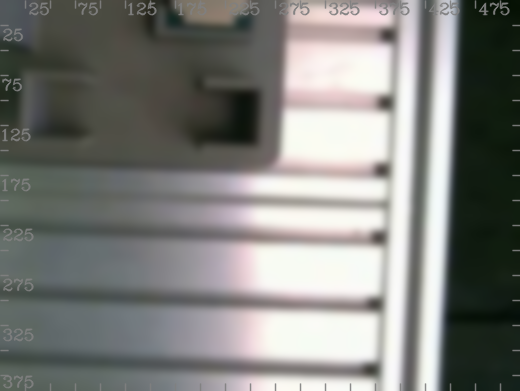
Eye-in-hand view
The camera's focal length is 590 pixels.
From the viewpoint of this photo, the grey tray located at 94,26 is 317 millimeters away.
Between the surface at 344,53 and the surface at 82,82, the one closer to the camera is the surface at 82,82.
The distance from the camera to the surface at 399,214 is 361 millimeters.
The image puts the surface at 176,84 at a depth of 327 millimeters.
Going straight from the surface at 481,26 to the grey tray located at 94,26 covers 1085 millimeters.
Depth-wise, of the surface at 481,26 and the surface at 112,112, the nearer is the surface at 112,112.
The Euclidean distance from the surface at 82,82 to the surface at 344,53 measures 153 millimeters.
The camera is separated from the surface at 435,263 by 366 millimeters.
